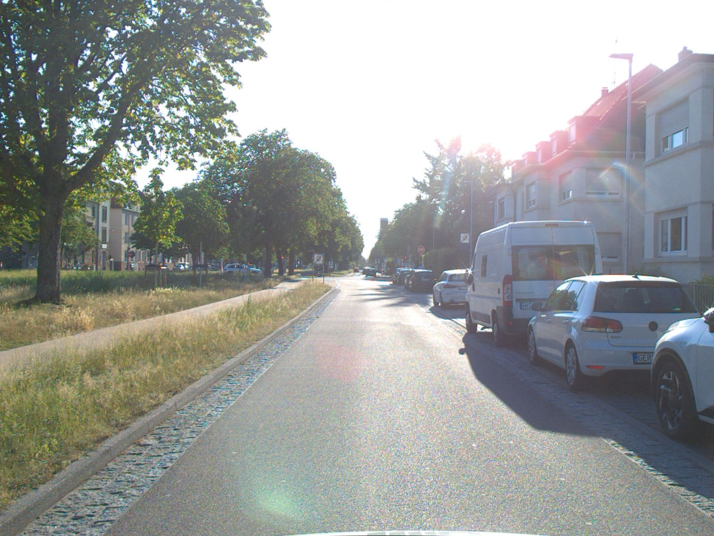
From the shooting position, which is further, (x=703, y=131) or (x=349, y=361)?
(x=703, y=131)

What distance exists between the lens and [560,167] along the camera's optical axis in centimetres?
3813

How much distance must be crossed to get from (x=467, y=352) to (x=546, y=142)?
115 ft

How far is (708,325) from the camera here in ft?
20.3

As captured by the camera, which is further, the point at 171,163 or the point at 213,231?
the point at 213,231

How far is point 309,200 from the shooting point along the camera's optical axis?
60.3 m

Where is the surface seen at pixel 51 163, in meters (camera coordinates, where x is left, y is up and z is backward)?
(7.46, 2.44, -17.93)

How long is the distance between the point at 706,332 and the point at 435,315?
1857cm

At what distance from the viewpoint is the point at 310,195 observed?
188 feet

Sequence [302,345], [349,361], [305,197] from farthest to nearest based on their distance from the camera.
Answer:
1. [305,197]
2. [302,345]
3. [349,361]

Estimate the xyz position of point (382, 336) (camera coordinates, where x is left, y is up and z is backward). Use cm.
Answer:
(-55, -144, -1591)

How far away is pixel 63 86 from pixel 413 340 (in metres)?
10.1

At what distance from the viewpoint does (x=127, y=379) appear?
8.24m

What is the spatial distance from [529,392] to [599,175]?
29.2 metres

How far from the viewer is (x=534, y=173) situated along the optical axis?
41.0 meters

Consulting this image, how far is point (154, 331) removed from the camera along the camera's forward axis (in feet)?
39.5

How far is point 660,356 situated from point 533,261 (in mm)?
7373

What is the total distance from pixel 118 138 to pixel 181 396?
1270 cm

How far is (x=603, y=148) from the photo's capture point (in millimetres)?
35085

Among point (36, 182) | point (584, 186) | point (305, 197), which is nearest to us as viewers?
point (36, 182)

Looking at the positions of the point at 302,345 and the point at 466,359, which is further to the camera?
the point at 302,345

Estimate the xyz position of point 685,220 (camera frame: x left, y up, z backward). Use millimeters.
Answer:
(-9814, 1353, -21171)

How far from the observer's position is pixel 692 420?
6370 millimetres
